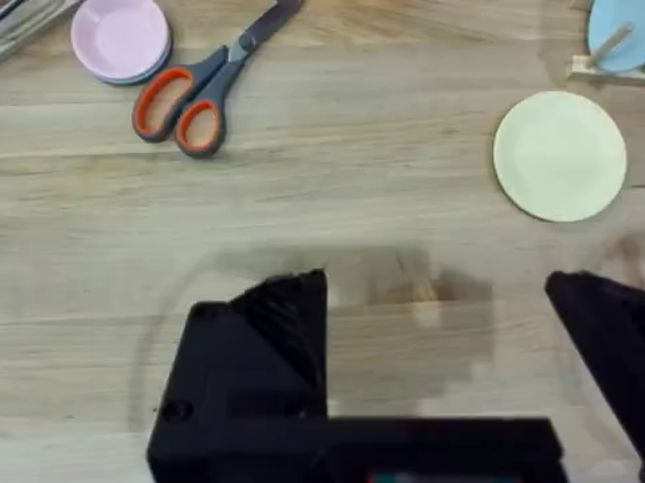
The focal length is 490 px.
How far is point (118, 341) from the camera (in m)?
0.398
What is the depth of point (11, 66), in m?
0.421
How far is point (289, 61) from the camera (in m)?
0.430
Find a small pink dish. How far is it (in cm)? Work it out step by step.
Pixel: (120, 27)
Edges: (71, 40), (168, 40)
Span in pixels = 168 - 71 = 97 px
Actual span ~ 8.0 cm
Distance from the camera = focal length * actual span / span in pixels = 490 * 8.0 / 97 = 40.4 cm
